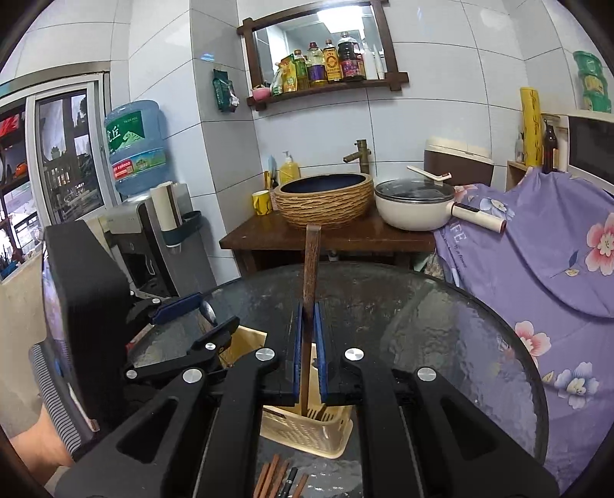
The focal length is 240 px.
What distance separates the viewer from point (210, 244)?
3.345 feet

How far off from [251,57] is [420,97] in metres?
0.847

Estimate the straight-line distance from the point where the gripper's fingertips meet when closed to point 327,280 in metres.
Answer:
0.431

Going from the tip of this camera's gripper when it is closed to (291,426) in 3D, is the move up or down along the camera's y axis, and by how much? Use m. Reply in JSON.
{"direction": "down", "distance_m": 0.114}

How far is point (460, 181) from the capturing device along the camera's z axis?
0.707 meters

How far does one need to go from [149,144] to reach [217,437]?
1.003 m

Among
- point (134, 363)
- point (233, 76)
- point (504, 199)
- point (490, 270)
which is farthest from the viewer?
point (233, 76)

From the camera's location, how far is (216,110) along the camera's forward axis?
2.704ft

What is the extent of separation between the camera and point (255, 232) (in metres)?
0.924

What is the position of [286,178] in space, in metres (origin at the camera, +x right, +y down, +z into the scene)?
(-0.099, -0.333, 1.109)

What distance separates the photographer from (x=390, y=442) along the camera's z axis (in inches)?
1.55

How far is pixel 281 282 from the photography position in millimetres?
575

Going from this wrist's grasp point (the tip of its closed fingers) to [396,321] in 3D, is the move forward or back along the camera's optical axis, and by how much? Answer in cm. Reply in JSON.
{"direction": "forward", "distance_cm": 26.8}

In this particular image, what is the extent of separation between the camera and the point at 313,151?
42.56 inches

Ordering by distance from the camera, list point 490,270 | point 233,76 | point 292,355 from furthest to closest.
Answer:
1. point 233,76
2. point 490,270
3. point 292,355

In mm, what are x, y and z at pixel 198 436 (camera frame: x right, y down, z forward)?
(-31, 54, 45)

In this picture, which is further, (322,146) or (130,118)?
(322,146)

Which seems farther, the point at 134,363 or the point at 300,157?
the point at 300,157

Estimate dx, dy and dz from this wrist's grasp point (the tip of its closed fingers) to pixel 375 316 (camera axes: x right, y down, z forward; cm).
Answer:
(12.9, 9.5, 29.0)

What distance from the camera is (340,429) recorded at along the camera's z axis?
16.0 cm

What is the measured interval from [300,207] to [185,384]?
2.408 feet

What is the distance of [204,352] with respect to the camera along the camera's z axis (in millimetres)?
141

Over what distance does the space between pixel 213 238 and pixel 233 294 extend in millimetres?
521

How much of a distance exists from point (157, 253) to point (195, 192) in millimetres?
308

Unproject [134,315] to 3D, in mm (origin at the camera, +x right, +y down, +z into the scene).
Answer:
(-135, 54, 145)

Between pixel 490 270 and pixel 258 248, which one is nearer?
pixel 490 270

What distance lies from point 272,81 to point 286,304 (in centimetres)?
99.0
